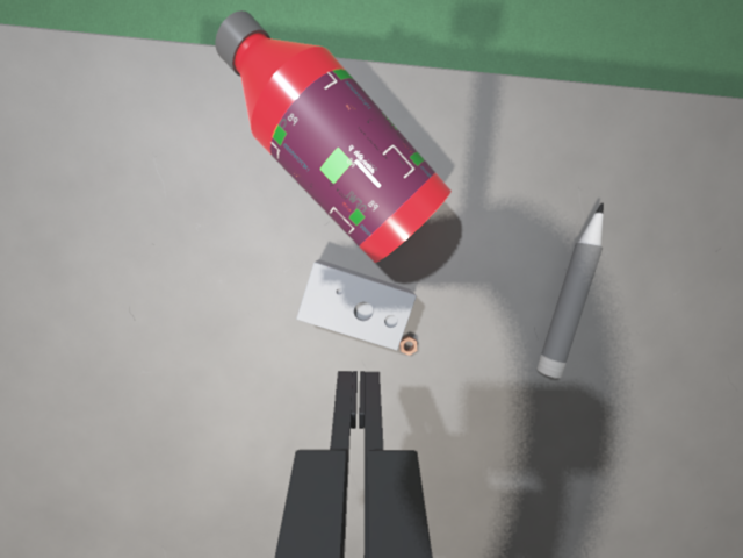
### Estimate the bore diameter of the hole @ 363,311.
1.4 cm.

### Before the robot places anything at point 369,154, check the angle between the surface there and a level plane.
8 deg.

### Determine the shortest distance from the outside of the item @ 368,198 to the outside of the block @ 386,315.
1.3 cm.

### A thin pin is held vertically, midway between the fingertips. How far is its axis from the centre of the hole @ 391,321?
2.4 cm.

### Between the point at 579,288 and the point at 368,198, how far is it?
18.0 cm.

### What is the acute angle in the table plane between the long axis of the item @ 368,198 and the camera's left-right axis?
46 deg.

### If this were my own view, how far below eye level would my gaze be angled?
82 deg.

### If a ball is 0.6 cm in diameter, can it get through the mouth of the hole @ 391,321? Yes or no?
Yes.

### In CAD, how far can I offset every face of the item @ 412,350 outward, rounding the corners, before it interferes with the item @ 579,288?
10.1 cm.

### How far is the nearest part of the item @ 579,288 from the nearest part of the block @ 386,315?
11.7 cm.

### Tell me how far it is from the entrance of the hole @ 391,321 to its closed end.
0.4 cm.

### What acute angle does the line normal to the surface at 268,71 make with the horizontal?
56 deg.

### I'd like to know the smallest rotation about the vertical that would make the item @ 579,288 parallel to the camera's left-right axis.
77 deg.

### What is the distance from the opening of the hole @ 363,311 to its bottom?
0.6 cm.

